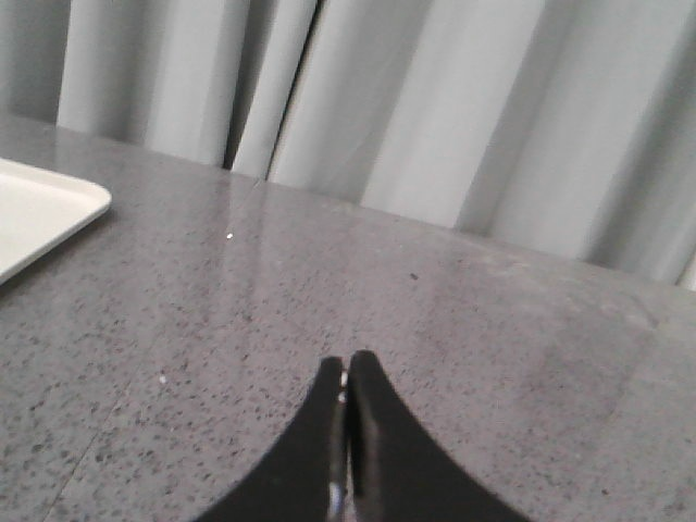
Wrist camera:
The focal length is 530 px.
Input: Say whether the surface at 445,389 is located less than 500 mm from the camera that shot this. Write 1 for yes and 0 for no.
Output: 1
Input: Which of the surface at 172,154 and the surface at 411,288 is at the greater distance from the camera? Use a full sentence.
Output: When the surface at 172,154 and the surface at 411,288 are compared by camera distance, the farther is the surface at 172,154.
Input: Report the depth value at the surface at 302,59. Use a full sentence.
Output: From where the picture was taken, the surface at 302,59 is about 602 mm away.
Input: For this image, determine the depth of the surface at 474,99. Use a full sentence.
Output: Seen from the camera, the surface at 474,99 lies at a depth of 619 mm.
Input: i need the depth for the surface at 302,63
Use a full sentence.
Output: The range from the camera to the surface at 302,63 is 603 mm.
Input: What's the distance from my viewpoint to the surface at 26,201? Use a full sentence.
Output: The image puts the surface at 26,201 at a depth of 392 mm.
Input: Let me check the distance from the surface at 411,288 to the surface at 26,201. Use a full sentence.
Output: In the real scene, the surface at 411,288 and the surface at 26,201 are separated by 301 mm, point to point.
